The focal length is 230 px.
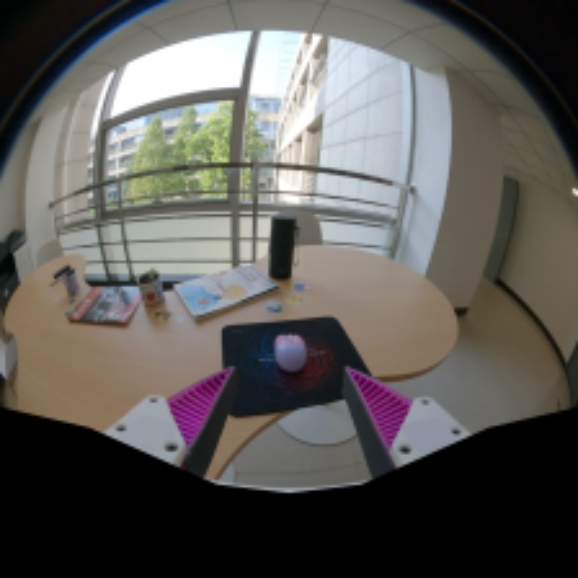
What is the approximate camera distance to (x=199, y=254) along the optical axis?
191.1 cm

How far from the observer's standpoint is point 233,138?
145.4 centimetres

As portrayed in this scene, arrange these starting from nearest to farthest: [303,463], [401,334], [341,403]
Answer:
[401,334] < [303,463] < [341,403]

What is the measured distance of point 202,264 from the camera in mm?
1965

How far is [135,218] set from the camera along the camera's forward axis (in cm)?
164.1

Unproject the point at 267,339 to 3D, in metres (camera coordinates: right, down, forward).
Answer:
(-0.051, 0.117, 0.507)

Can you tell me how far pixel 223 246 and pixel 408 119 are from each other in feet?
7.048

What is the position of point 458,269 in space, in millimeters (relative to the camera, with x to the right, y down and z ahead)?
(1540, -170, 1628)

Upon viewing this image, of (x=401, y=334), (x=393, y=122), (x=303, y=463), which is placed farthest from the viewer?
(x=393, y=122)

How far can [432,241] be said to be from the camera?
152.6cm

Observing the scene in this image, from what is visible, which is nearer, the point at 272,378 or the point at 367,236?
the point at 272,378

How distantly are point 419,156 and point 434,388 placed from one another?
1891 mm

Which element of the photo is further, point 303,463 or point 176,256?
point 176,256

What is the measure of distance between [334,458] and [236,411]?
0.838 metres

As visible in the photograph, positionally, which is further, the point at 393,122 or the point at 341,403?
the point at 393,122

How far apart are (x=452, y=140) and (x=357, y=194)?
1026 millimetres

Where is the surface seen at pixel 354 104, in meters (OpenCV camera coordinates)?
(0.653, -1.833, 1.600)

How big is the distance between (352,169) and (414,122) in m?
0.854

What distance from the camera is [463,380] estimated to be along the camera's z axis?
1.190 metres

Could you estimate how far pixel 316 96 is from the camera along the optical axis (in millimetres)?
1502

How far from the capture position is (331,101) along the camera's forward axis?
1.559 meters

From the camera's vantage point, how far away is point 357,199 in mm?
1754

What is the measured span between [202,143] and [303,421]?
2.061 meters
